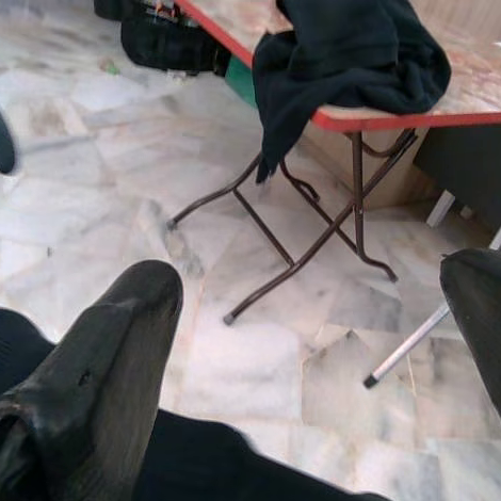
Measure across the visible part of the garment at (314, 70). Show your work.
Physical size ≈ 26.0 cm
Edge pixels: (256, 96), (421, 25)
Size in pixels = √((421 − 256)² + (96 − 25)²) = 180 px
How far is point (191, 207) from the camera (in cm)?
128.9
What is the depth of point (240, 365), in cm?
102.7
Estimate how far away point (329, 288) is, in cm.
127.0
